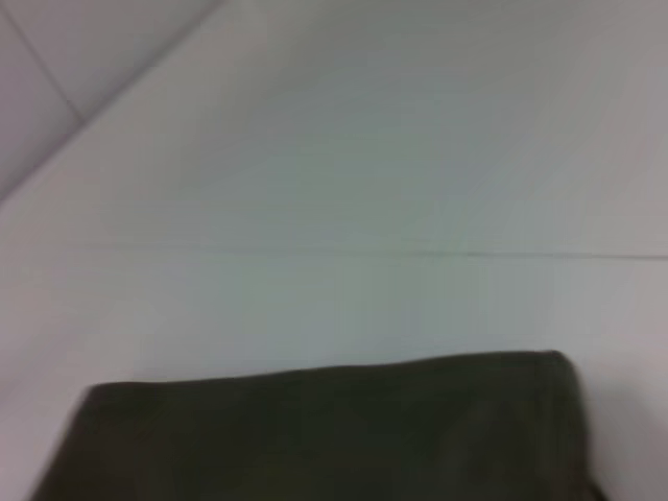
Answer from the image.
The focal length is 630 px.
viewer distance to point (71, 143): 80 centimetres
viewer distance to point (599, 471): 25 centimetres
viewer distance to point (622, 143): 39 centimetres
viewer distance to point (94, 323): 47 centimetres
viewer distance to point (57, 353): 46 centimetres
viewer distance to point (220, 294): 43 centimetres
